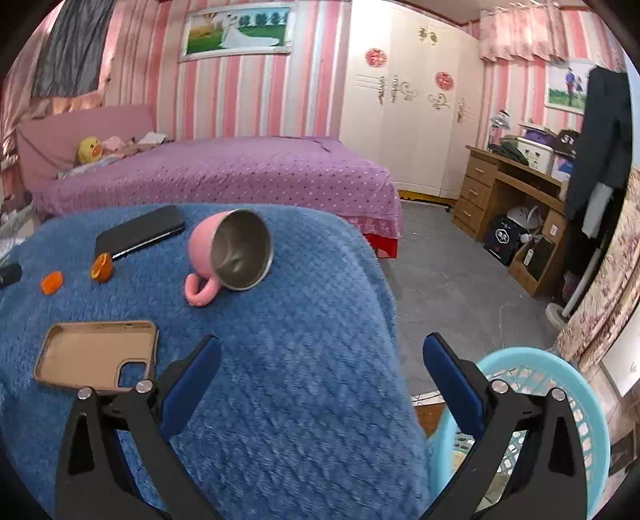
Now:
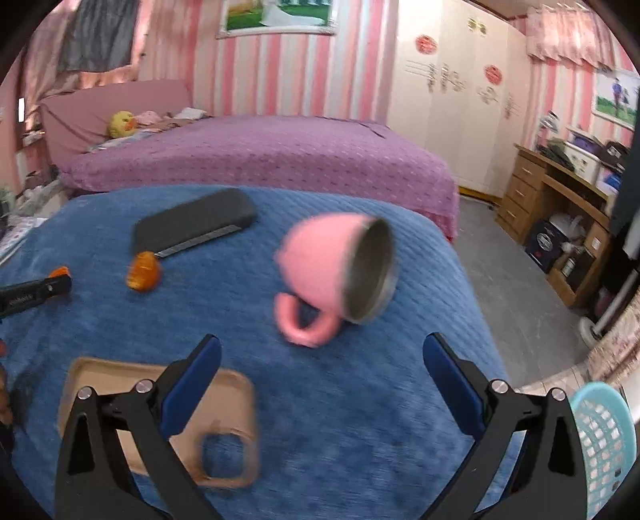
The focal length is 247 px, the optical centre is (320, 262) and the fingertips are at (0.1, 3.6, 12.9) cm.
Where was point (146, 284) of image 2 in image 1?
[102, 274]
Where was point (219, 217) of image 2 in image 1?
[159, 227]
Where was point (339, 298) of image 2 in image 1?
[211, 266]
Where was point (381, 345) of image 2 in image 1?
[251, 304]
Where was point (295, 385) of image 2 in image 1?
[187, 330]
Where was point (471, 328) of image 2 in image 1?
[342, 294]
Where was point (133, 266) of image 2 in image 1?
[95, 263]
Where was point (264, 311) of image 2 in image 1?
[179, 287]
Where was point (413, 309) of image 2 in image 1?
[287, 280]
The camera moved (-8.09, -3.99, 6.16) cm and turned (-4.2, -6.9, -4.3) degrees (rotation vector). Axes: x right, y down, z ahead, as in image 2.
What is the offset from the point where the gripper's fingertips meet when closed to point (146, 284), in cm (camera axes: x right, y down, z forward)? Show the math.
In image 1: (102, 274)
Lens distortion: too large to triangulate
Depth ≈ 18.4 cm
Right of the camera ≈ -16.0 cm
Down from the camera ≈ 2.0 cm
From the fingertips = (right, down, depth) − fingertips = (-16.0, 2.0, 18.4) − (0.1, 3.6, 12.9) = (-16.1, -1.6, 5.5) cm
Between the fingers? no
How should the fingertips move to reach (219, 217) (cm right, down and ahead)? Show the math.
In image 1: (159, 227)
Lens distortion: too large to triangulate
Depth ≈ 26.6 cm
Right of the camera ≈ -11.7 cm
Down from the camera ≈ -5.2 cm
From the fingertips = (right, down, depth) − fingertips = (-11.7, -5.2, 26.6) − (0.1, 3.6, 12.9) = (-11.8, -8.8, 13.7) cm
Between the fingers? no
